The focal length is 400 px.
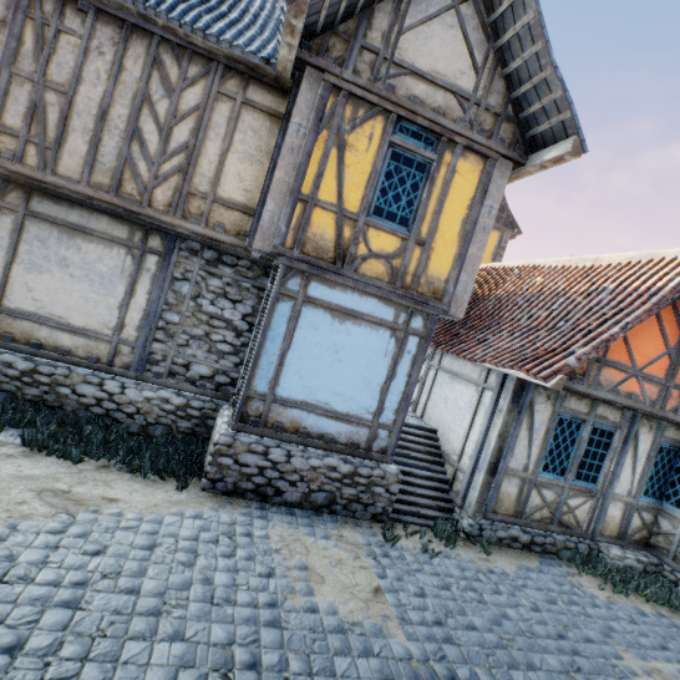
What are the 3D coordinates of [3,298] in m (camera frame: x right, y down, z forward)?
(-5.96, -0.75, 6.92)

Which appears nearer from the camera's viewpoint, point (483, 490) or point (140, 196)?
point (140, 196)

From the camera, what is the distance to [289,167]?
21.0 ft

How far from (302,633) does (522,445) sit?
5475 mm

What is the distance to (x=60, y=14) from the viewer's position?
605 centimetres

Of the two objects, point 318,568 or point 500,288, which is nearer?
point 318,568

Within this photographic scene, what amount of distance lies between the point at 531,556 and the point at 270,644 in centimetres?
596

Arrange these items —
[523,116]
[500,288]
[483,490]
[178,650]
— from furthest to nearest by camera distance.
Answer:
[500,288]
[483,490]
[523,116]
[178,650]

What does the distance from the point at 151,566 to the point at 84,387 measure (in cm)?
408

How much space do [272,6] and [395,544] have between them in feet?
34.0

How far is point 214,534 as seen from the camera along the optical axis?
546 centimetres

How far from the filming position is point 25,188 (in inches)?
266

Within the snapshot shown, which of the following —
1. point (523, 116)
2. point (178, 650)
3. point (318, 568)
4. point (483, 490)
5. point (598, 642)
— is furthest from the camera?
point (483, 490)

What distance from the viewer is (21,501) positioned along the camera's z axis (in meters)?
4.90

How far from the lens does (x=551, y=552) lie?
8.24m

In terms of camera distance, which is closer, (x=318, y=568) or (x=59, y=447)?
(x=318, y=568)

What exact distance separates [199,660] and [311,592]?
5.35 feet

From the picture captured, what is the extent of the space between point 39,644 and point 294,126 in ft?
22.7

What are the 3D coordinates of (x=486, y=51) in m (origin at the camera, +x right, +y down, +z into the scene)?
(2.53, -5.01, 6.85)

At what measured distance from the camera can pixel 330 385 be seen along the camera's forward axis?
23.0ft

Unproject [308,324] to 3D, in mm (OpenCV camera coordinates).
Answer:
(-545, -273, 6748)

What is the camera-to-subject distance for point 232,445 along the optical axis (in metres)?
6.44

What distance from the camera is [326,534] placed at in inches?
250
